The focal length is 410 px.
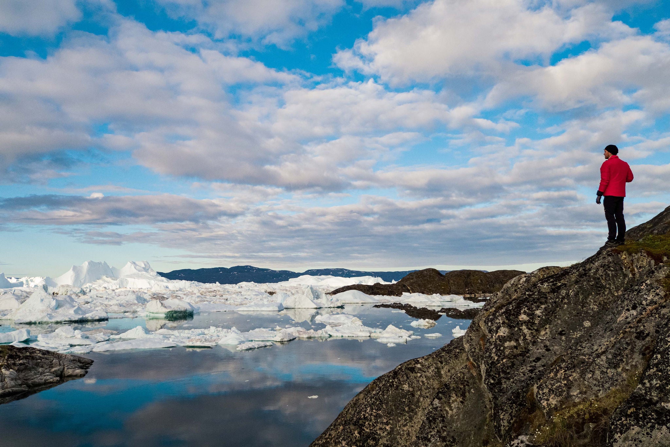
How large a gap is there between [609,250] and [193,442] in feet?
31.8

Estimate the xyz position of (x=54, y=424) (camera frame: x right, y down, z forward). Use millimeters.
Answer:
(-7732, 5536, 11367)

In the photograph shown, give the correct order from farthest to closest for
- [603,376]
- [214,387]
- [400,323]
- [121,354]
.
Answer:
[400,323] > [121,354] > [214,387] > [603,376]

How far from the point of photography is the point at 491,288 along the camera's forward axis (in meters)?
56.8

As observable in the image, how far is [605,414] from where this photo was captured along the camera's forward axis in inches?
164

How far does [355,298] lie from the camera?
54406 mm

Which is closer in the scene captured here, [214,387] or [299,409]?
[299,409]

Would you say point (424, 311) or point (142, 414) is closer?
point (142, 414)

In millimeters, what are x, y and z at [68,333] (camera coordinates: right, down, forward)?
(-16163, 6676, 25047)

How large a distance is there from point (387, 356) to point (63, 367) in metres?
13.7

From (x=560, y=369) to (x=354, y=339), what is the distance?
20.5 metres

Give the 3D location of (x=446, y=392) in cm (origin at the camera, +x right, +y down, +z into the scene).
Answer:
(166, 251, 613)

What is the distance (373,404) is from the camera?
6938 millimetres

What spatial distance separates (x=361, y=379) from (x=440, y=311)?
88.6ft

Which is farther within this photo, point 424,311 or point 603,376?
point 424,311

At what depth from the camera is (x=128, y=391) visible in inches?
566

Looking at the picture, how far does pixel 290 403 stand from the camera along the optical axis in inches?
492

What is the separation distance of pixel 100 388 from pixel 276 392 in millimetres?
6596

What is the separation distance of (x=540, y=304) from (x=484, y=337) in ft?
3.12

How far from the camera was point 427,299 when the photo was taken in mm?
50062

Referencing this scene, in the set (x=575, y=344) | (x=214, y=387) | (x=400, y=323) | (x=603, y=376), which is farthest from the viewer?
(x=400, y=323)

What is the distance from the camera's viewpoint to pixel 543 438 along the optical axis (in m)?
4.41

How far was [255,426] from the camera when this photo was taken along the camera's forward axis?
10.9 meters
